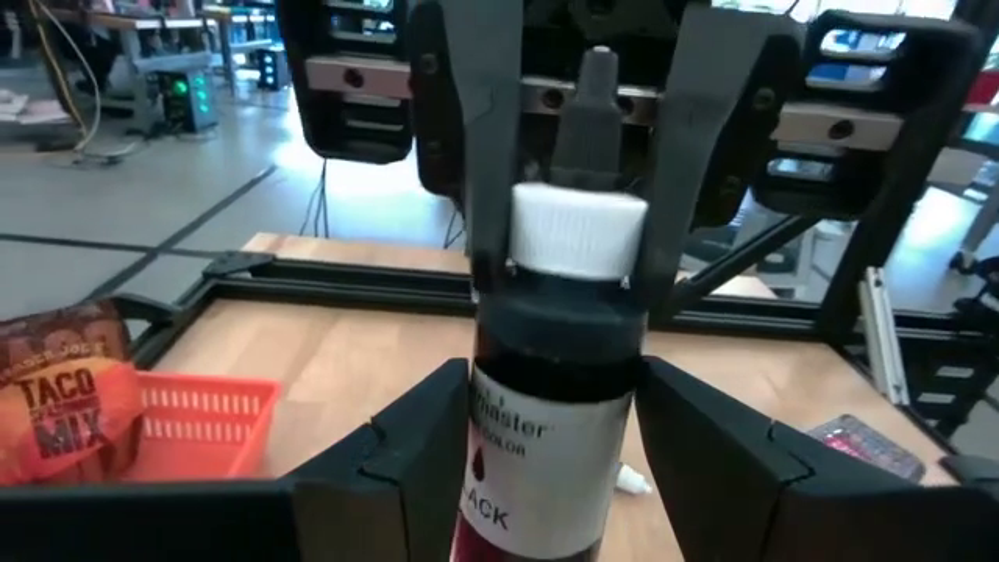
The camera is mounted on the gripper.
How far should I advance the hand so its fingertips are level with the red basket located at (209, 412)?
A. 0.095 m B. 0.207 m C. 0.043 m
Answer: B. 0.207 m
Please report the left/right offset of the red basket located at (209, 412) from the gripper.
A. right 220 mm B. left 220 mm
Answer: B. left 220 mm
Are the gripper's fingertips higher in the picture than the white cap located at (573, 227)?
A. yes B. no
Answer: B. no
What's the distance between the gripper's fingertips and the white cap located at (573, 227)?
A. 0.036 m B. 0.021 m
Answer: A. 0.036 m
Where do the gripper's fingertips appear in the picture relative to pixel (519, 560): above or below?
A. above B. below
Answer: A. above
